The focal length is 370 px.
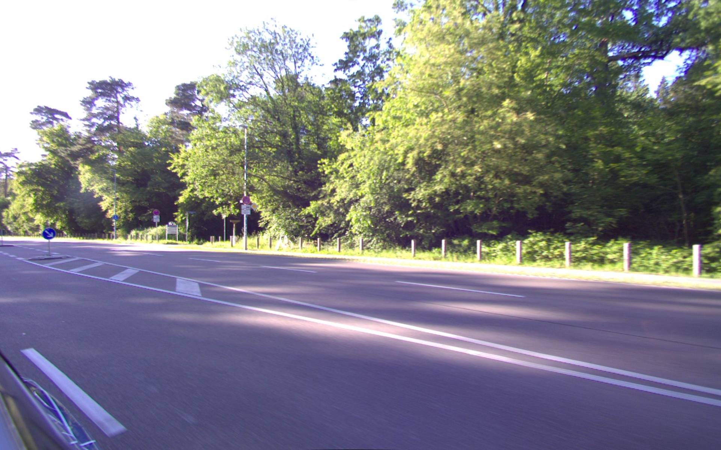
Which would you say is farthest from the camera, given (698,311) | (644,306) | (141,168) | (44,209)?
(44,209)

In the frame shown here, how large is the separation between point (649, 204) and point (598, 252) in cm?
1274

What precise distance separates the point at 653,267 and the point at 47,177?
78012 mm

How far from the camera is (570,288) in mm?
8214

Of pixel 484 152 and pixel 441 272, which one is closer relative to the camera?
pixel 441 272

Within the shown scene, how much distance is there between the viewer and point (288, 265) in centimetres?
1482

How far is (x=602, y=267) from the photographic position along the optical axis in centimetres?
1293

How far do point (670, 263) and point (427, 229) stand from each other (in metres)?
8.95

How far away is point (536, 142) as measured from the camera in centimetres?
1338

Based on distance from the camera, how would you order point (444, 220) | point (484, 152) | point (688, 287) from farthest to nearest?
1. point (444, 220)
2. point (484, 152)
3. point (688, 287)

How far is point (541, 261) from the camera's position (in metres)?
14.3

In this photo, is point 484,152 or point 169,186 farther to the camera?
point 169,186

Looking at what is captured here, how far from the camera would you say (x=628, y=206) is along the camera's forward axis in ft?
65.4

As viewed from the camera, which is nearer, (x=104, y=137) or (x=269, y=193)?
(x=269, y=193)

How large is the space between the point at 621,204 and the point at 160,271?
19.8m

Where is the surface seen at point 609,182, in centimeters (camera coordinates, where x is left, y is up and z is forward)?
(-1153, 180, 1698)

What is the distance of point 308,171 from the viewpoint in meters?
31.0

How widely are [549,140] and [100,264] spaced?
19890mm

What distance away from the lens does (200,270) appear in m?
13.4

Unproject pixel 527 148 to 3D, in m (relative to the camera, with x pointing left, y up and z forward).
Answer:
(-7.10, 3.01, 15.38)

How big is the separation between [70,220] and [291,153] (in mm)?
56842

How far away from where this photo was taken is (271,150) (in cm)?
3014

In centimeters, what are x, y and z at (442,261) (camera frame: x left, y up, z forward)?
(-387, -161, 1645)
